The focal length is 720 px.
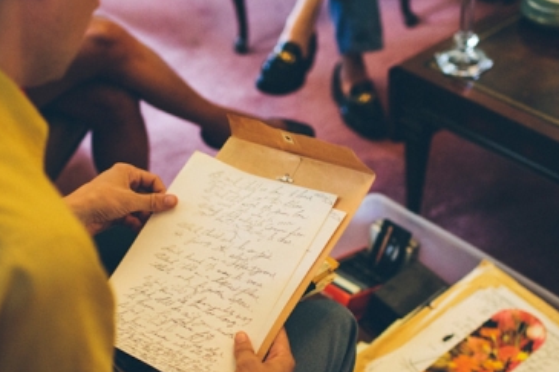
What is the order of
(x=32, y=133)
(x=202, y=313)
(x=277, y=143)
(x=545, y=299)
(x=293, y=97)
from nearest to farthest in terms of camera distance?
(x=32, y=133)
(x=202, y=313)
(x=277, y=143)
(x=545, y=299)
(x=293, y=97)

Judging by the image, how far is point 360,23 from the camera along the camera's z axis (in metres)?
1.95

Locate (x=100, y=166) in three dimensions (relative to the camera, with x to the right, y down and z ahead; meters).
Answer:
(-0.35, -0.04, 1.40)

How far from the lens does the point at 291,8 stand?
8.12ft

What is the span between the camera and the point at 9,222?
1.46 feet

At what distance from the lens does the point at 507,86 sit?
1.34 meters

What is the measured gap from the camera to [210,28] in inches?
95.5

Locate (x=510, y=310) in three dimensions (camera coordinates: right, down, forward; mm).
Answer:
(369, 199, 1170)

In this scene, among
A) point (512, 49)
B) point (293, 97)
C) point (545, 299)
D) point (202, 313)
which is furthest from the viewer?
point (293, 97)

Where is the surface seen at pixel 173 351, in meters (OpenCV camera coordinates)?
(-0.11, 0.18, 0.76)

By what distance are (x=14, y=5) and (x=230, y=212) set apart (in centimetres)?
42

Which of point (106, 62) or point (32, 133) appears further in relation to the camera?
point (106, 62)

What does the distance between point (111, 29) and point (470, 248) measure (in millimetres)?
757

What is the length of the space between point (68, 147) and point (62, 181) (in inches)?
20.8

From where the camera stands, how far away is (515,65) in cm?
139

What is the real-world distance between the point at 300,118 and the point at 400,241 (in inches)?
29.6

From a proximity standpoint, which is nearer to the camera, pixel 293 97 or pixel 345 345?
pixel 345 345

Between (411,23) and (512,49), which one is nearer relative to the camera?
(512,49)

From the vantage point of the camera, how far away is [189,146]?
1.93 m

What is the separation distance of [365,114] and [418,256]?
0.62 meters

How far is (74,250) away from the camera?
0.46m

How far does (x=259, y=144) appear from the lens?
98cm

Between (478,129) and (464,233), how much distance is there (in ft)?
1.17
